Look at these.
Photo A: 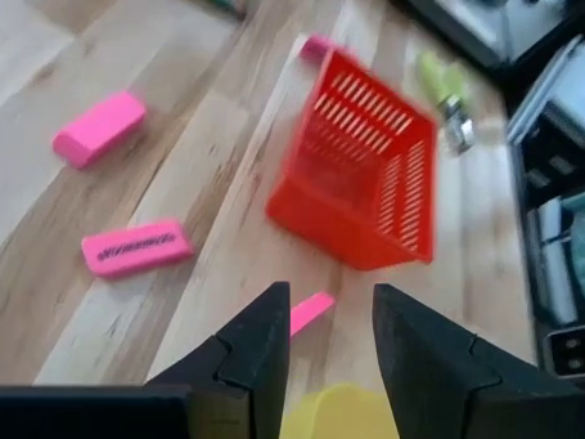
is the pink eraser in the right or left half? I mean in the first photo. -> Left.
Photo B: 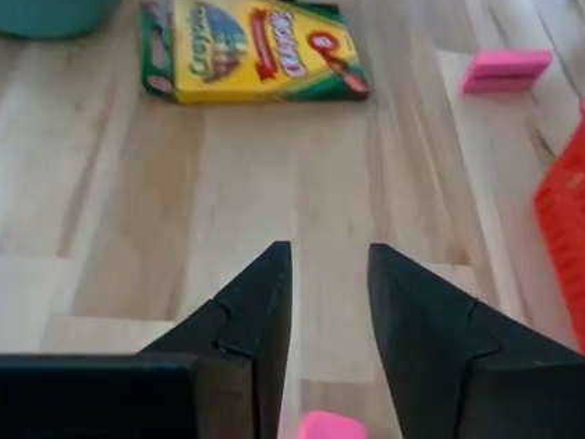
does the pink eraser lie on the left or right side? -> Right.
